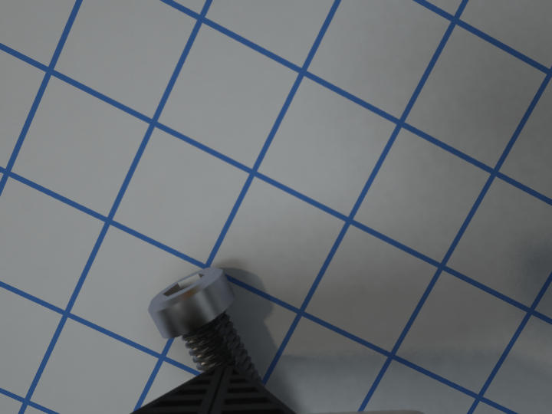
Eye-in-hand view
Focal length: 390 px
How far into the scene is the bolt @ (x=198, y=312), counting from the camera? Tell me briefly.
That's 13.4 centimetres.

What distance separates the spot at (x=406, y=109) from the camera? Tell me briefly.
Somewhere near 15.6 centimetres.

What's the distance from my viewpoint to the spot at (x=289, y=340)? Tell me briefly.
It's roughly 16.7 centimetres from the lens.

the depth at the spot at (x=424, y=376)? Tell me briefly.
It's about 17.0 centimetres away.

